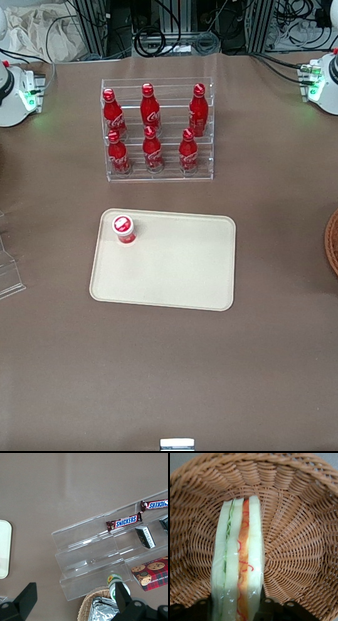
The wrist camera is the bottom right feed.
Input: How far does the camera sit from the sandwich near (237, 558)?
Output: Approximately 127 millimeters.
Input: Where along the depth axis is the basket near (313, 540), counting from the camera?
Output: Approximately 199 millimeters.
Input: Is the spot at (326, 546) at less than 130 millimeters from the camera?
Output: No.
